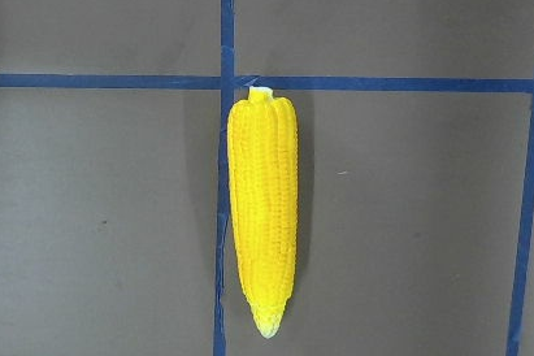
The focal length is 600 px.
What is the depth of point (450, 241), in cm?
47.4
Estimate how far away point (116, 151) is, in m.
0.462
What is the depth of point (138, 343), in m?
0.486
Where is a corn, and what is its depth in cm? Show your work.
Pixel: (261, 133)
Edges: (262, 87), (262, 334)
Span in the image = 334 - 87 = 247 px
Actual span ~ 18.7 cm
Depth = focal length * actual span / span in the image = 600 * 18.7 / 247 = 45.4 cm
